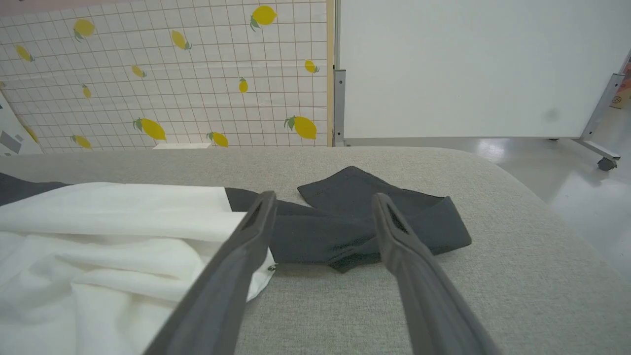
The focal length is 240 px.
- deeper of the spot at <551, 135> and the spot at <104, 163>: spot at <551, 135>
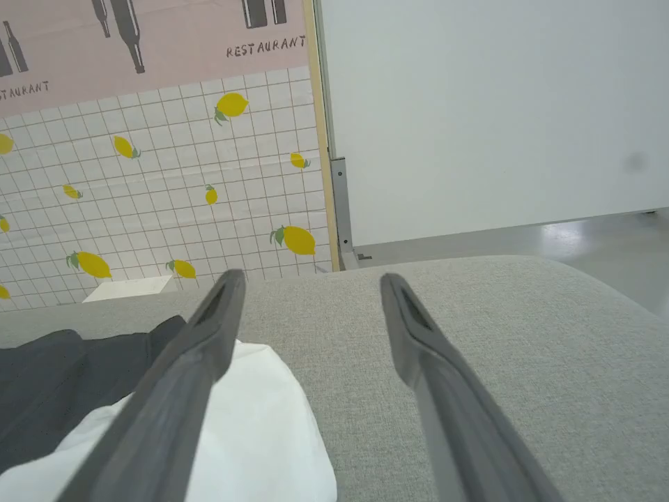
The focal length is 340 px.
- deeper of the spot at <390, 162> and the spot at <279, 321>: spot at <390, 162>
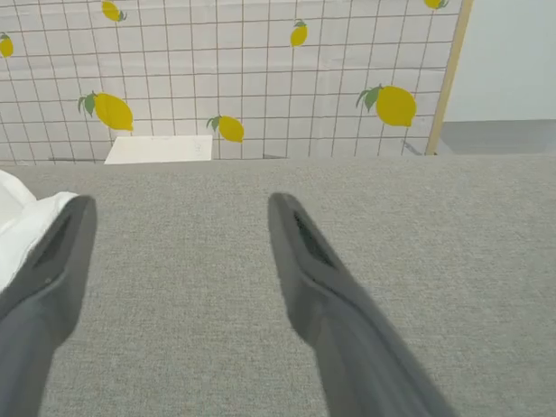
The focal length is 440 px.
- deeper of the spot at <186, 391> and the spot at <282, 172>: spot at <282, 172>
